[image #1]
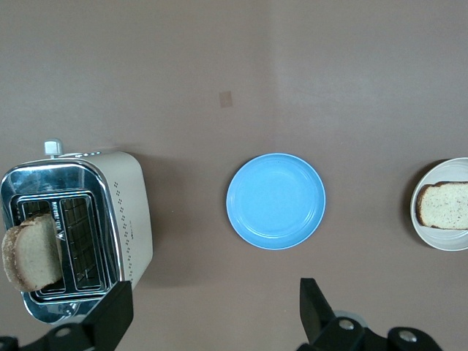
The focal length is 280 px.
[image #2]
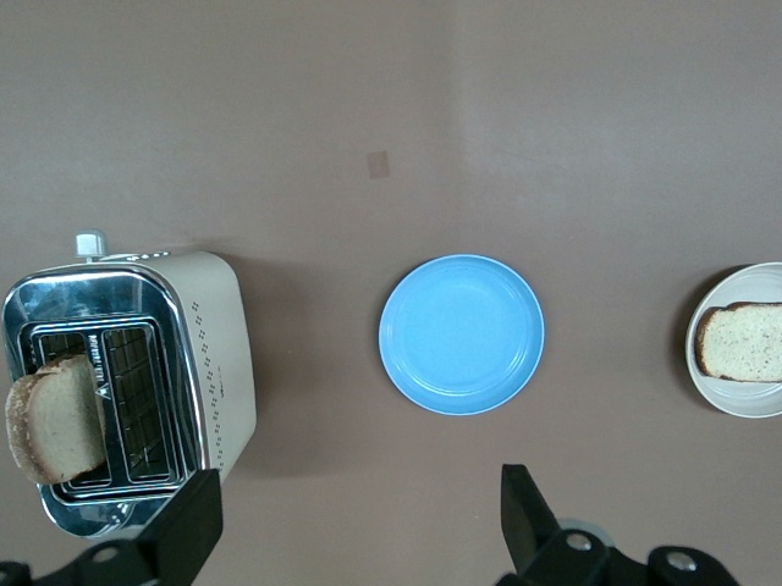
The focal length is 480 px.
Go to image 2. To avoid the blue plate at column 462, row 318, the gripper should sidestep left.
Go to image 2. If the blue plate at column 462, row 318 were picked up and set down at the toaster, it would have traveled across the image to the left.
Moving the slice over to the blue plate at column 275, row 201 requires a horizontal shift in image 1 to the right.
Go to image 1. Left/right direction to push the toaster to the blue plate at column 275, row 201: right.
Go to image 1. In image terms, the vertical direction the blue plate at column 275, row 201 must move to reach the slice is down.
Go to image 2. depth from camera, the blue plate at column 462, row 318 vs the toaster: farther
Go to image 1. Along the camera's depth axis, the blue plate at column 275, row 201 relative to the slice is farther.
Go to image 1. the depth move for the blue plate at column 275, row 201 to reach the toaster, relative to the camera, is closer
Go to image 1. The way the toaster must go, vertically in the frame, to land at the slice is down.
